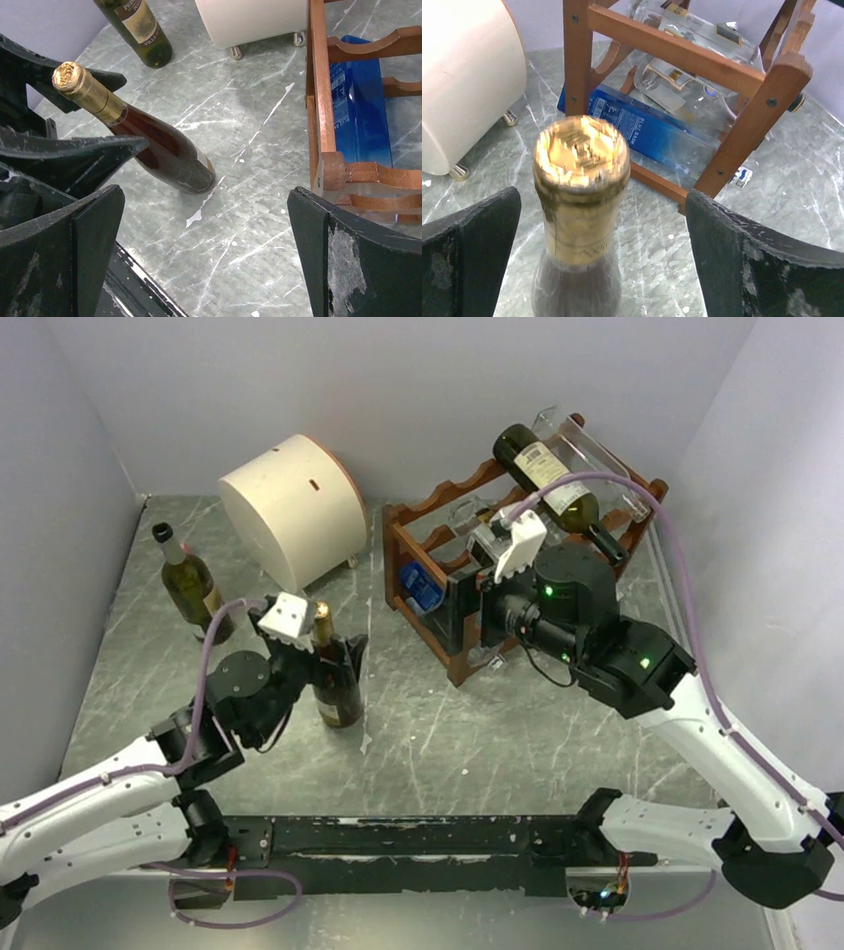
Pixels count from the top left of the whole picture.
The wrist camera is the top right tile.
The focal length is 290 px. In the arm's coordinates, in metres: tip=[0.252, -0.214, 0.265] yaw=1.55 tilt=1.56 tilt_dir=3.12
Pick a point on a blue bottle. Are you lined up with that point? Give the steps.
Blue bottle: at (645, 134)
Spot straight below the gripper: (579, 302)
Error right in the picture ~ 0.075 m
Error up in the picture ~ 0.213 m
Picture right, in the arm's axes = (cos(yaw), sin(yaw)) = (cos(1.55), sin(1.55)) = (0.021, 1.000)
Picture up, in the arm's axes = (-sin(yaw), cos(yaw)) = (-1.000, 0.021)
Move = error right * picture right + error up * picture up = 0.075 * (0.021, 1.000) + 0.213 * (-1.000, 0.021) = (-0.211, 0.079) m
Goal = tip + move = (0.252, -0.214) + (-0.211, 0.079) = (0.041, -0.135) m
Length of the move = sqrt((-0.211)**2 + 0.079**2) = 0.225 m
Lined up (within 0.02 m)? 0.225 >= 0.02, so no
